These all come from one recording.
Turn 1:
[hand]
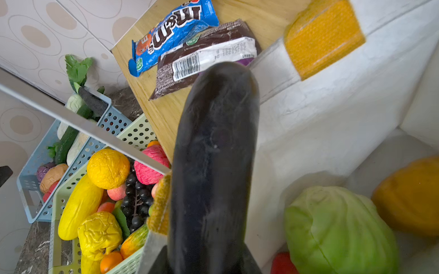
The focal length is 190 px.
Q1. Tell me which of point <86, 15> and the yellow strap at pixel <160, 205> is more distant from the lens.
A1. point <86, 15>

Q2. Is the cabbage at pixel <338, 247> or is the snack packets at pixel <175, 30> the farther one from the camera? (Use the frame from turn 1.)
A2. snack packets

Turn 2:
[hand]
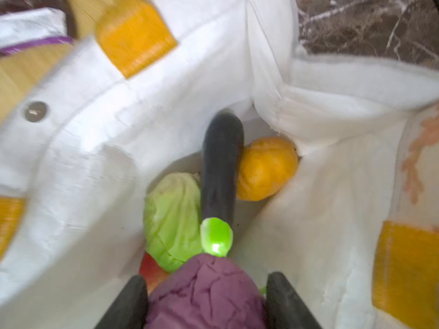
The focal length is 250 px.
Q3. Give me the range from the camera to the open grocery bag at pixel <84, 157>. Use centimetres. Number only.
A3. 18.4

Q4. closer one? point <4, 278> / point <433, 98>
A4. point <433, 98>

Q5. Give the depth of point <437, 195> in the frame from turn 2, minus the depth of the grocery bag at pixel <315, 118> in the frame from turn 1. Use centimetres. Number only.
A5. -3.3

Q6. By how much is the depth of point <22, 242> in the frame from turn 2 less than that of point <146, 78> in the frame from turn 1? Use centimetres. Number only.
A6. 9.1

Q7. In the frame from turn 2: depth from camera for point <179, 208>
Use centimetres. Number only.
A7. 23.2

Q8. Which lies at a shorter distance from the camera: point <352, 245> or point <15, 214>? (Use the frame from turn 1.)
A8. point <352, 245>

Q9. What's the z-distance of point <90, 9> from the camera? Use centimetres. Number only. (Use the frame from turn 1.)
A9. 40.2

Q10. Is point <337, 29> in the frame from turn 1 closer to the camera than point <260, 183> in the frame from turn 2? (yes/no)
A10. Yes

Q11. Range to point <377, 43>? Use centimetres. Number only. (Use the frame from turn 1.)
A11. 11.3

